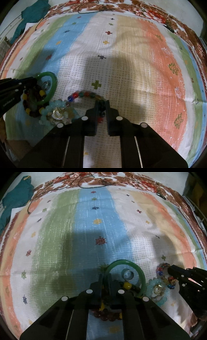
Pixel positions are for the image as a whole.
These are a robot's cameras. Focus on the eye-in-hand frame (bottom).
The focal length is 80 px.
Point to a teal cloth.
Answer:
[17, 197]

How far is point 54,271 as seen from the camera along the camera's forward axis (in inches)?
4.87

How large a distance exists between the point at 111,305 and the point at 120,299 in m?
0.01

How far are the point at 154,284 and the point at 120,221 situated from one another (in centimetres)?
16.0

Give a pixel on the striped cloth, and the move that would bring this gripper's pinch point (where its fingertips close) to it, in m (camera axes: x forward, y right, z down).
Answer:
[64, 236], offset (0.024, -0.087, -0.080)

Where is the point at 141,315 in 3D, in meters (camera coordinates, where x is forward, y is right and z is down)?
(0.052, 0.033, 0.053)

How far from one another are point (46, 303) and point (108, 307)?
114 millimetres

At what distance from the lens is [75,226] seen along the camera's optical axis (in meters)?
0.17

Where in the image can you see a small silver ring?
[128, 274]

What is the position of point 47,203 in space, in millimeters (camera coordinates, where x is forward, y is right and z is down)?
(206, -240, -224)

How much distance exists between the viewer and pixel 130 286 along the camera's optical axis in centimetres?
12.2

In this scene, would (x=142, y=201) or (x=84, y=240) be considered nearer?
(x=84, y=240)

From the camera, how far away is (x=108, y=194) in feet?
0.77

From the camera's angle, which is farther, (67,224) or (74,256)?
(67,224)

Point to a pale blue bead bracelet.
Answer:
(158, 291)

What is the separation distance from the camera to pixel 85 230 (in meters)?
0.16

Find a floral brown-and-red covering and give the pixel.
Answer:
(129,180)

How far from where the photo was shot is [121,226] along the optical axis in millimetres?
171

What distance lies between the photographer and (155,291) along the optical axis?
0.12m

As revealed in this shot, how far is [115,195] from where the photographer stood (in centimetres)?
24.0

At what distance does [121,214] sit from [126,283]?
0.578 ft

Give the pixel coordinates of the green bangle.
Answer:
(129, 262)

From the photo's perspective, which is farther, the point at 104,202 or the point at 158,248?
the point at 104,202
